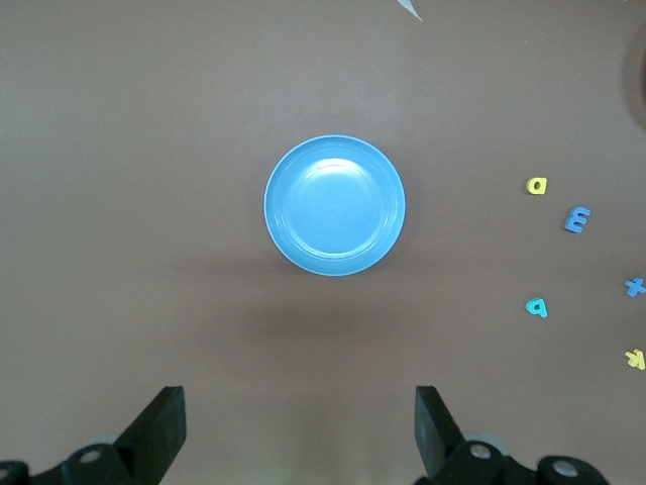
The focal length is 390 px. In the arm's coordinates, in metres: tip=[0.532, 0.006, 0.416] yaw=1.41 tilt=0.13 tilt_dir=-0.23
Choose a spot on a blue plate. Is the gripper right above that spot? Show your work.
Blue plate: pixel (335, 202)
Where the gripper would land: (321, 228)
Gap right in the image ≈ 0.022 m
Gap up in the image ≈ 0.036 m
Image right, in the arm's axes = (cos(yaw), sin(yaw)) = (cos(1.41), sin(1.41)) = (0.160, 0.987)
Image up, in the arm's axes = (-sin(yaw), cos(yaw)) = (-0.987, 0.160)
Move = gap right × image right + gap up × image up = 0.022 × (0.160, 0.987) + 0.036 × (-0.987, 0.160) = (-0.032, 0.027) m
Target = tip + move = (0.532, 0.006) + (-0.032, 0.027) = (0.500, 0.033) m
Length of the move = √((-0.032)² + 0.027²) = 0.042 m
Lined up (within 0.02 m)? 0.042 ≥ 0.02, so no
